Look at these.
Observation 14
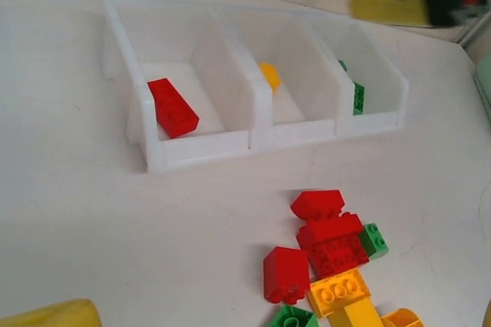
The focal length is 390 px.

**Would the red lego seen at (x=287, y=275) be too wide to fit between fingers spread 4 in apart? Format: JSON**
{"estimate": false}

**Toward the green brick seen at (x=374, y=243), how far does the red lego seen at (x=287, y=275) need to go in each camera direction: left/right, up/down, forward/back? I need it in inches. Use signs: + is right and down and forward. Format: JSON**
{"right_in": 3.6, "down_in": -0.6, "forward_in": 2.6}

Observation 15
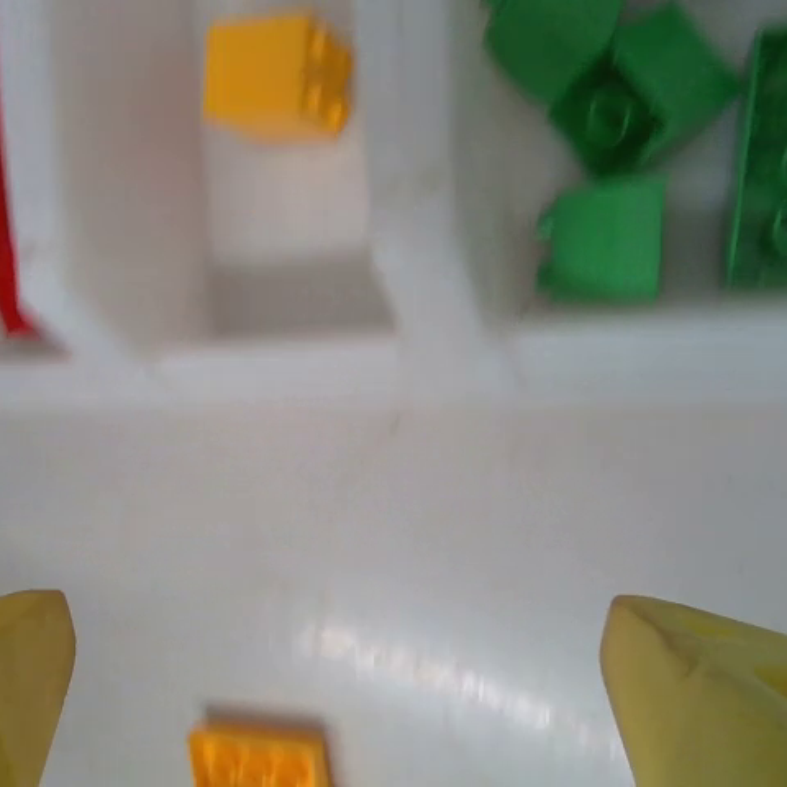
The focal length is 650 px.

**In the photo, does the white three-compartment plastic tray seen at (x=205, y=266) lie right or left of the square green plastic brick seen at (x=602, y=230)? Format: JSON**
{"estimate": "left"}

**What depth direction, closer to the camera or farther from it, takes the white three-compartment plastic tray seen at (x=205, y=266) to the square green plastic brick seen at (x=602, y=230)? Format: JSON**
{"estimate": "closer"}

